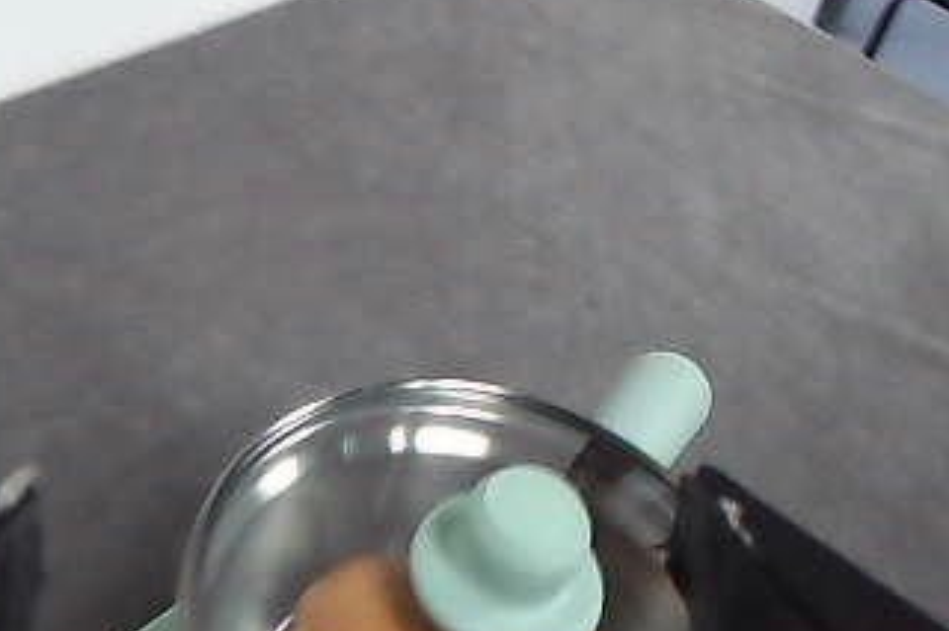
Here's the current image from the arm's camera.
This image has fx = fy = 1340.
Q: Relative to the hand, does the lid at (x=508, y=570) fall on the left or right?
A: Right
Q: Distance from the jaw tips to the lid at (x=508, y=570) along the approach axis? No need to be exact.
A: 16 centimeters
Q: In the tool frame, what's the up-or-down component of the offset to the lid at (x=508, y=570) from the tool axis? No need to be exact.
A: Down by 13 centimeters
